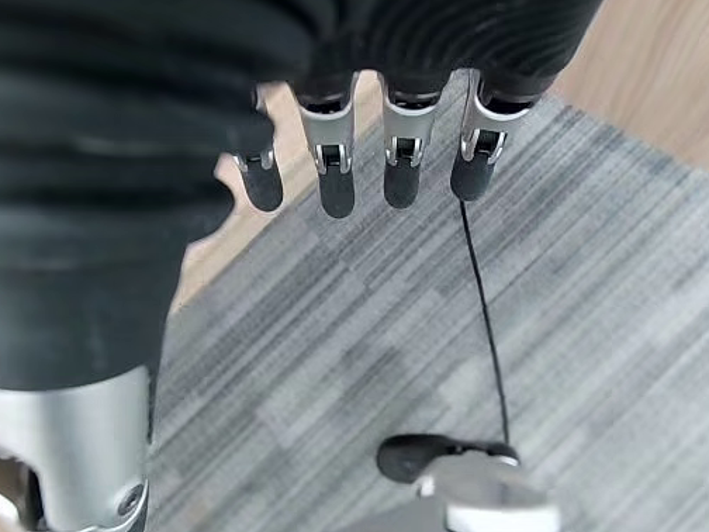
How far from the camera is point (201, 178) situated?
0.059 m

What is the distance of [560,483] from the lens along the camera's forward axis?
1.840 ft

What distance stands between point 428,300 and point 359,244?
0.136m

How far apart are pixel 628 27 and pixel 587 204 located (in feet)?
0.743

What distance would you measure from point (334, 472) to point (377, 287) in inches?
10.73

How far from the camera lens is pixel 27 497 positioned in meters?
0.060

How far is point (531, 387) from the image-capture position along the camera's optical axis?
59.8 cm

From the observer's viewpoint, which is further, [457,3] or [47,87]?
[457,3]

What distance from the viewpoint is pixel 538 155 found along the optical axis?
69.4cm

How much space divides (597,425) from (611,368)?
0.254 feet

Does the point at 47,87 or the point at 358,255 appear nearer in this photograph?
the point at 47,87

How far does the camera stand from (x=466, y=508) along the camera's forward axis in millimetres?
254

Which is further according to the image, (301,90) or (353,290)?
(353,290)

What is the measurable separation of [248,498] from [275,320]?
261 millimetres

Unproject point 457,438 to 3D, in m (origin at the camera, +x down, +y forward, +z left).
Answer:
(0.234, 0.590, -0.141)

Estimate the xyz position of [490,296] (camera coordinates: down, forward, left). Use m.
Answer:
(0.045, 0.641, -0.194)

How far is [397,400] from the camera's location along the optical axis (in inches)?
24.15

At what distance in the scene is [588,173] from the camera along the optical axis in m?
0.677

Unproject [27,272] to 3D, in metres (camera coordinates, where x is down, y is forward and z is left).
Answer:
(0.001, 0.046, 0.036)

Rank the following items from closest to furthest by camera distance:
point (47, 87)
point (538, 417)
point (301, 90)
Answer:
point (47, 87) → point (301, 90) → point (538, 417)

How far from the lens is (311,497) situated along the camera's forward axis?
0.588m

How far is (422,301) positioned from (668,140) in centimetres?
36.5

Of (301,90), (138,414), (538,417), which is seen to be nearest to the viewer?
(138,414)
